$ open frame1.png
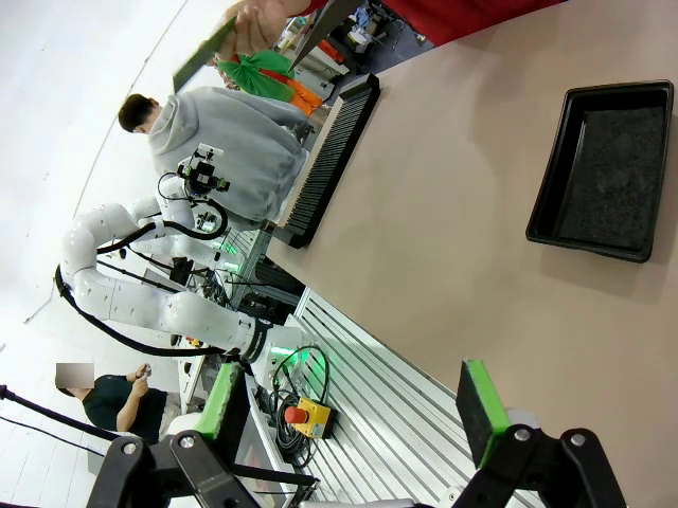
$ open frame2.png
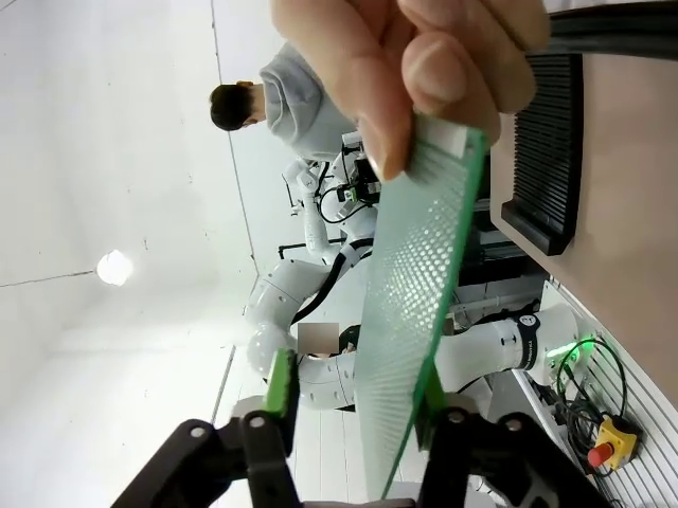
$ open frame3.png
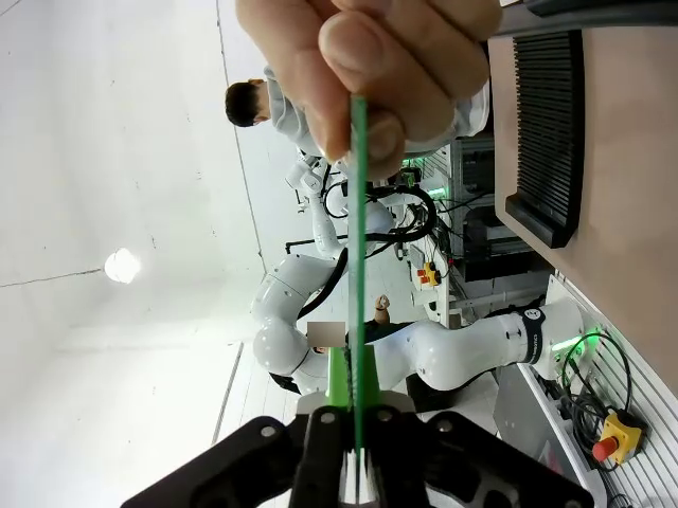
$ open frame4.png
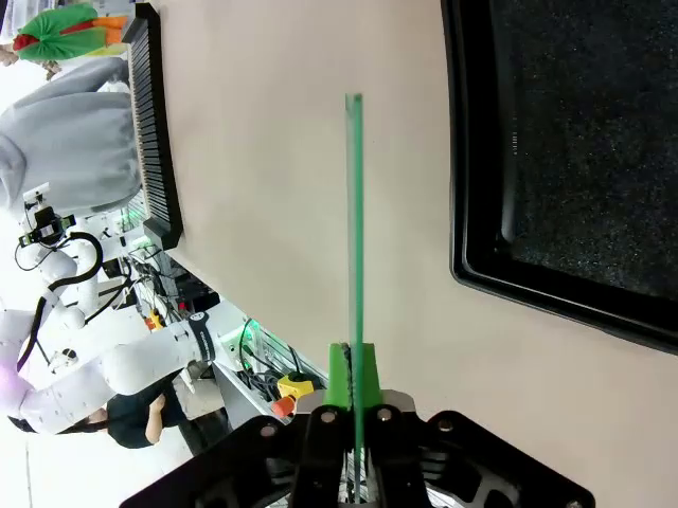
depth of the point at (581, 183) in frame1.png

32.7 cm

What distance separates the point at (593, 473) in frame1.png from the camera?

6.9 cm

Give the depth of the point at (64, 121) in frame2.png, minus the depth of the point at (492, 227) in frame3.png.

201.1 cm

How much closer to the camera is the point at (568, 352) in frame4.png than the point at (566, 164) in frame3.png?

29.3 cm

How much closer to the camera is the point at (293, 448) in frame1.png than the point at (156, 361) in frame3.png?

319.5 cm

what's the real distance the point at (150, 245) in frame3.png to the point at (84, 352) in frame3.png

190.3 cm

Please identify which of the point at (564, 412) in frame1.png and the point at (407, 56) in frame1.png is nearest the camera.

the point at (564, 412) in frame1.png

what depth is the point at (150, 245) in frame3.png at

524.5 cm

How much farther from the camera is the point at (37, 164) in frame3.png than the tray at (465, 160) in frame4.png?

391.7 cm

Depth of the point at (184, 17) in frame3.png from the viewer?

380.3 cm

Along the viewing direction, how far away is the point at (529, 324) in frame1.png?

34.1 cm

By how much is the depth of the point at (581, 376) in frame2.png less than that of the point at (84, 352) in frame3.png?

345.5 cm

